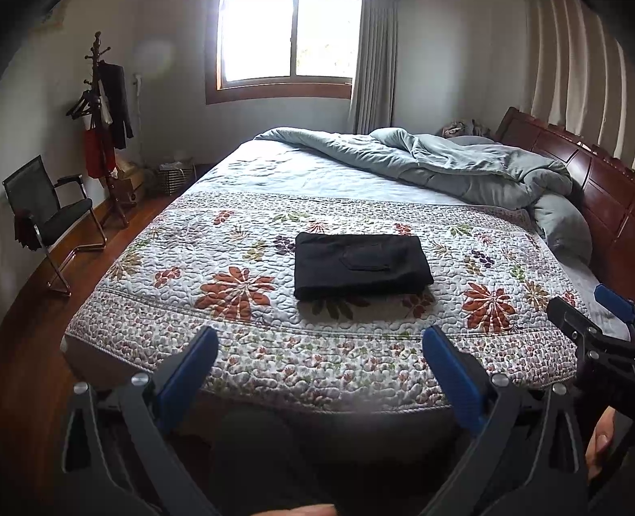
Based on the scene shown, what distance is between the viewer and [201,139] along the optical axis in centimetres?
212.1

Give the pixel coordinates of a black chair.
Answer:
[48, 213]

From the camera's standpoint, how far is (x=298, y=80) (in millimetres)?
1876

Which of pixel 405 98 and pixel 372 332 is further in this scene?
pixel 405 98

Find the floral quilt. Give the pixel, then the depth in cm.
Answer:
(237, 246), 66.3 cm

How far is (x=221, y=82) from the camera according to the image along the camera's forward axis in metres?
1.835

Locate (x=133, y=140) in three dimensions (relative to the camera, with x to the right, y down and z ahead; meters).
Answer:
(-1.973, -1.259, 1.883)

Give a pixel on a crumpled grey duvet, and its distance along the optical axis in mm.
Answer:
(460,164), 982 mm

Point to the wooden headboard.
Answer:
(593, 177)

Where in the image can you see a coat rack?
(97, 72)

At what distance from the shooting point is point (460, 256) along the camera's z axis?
2.165ft

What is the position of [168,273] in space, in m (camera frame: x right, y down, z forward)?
(-0.378, 0.039, 0.547)

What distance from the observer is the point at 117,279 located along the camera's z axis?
51.2 centimetres

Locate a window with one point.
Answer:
(286, 39)

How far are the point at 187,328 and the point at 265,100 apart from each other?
218.5 cm

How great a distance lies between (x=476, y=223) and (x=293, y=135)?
1.249 metres

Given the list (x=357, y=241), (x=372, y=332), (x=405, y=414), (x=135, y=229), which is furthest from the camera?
(x=135, y=229)

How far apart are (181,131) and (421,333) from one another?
2.706 meters

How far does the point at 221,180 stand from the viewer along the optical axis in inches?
42.86

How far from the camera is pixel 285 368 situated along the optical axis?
39.5 cm

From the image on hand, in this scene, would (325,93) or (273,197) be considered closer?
(273,197)

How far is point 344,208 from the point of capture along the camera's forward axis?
0.901 meters

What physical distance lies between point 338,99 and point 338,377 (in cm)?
222.2
